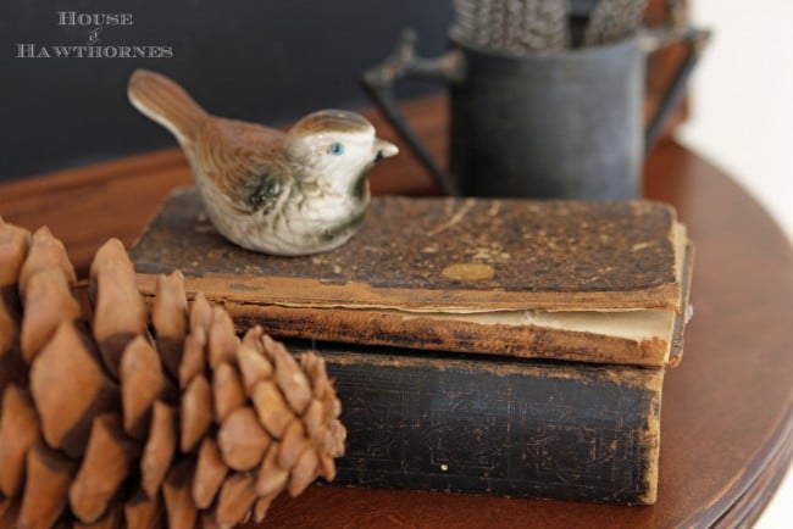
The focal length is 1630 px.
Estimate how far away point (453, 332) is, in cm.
51.7
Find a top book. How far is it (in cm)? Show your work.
Position in the image: (454, 278)
Endpoints: (137, 263), (683, 288)
Size in pixels = √((683 - 137)² + (288 - 263)²) = 547 px
Actual size ≈ 18.1 cm
Depth = focal length × actual size / size in pixels = 1630 × 18.1 / 547 = 53.9 cm
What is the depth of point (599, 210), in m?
0.596
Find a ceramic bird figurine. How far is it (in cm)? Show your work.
Position in the image: (270, 170)
Endpoints: (128, 94), (365, 209)
Size in pixels = √((365 - 128)² + (209 - 94)²) = 263 px
Actual size ≈ 8.9 cm
Depth = focal length × actual size / size in pixels = 1630 × 8.9 / 263 = 55.2 cm
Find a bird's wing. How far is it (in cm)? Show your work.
Position in the image: (243, 162)
Endpoints: (208, 121), (277, 198)
Size in pixels = √((277 - 208)² + (198 - 121)²) = 103 px
Actual size ≈ 3.5 cm
Depth = focal length × actual size / size in pixels = 1630 × 3.5 / 103 = 55.4 cm
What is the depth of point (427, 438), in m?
0.526
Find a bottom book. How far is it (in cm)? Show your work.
Position in the image: (497, 424)
Endpoints: (343, 410), (658, 439)
Size in pixels = √((658 - 343)² + (439 - 410)²) = 316 px
Actual size ≈ 10.1 cm
Depth = focal length × actual size / size in pixels = 1630 × 10.1 / 316 = 52.1 cm
